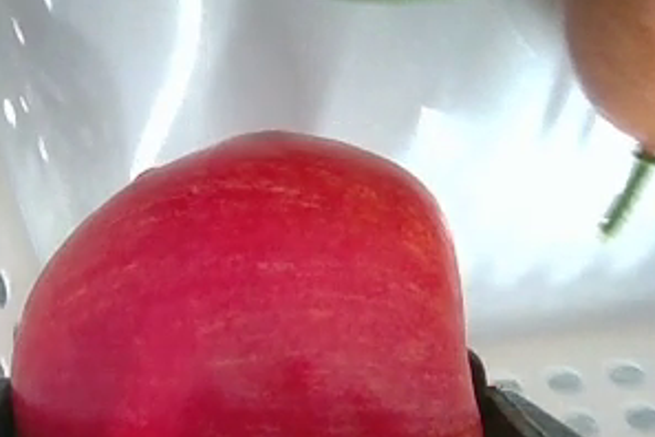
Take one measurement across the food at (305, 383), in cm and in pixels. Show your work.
Actual span ≈ 6.5 cm
Endpoints: (17, 428), (466, 359)
Apparent span = sqrt((466 - 17)^2 + (428 - 359)^2) = 454 px
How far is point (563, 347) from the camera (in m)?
0.224
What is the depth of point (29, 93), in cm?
20.4
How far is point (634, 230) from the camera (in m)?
0.214
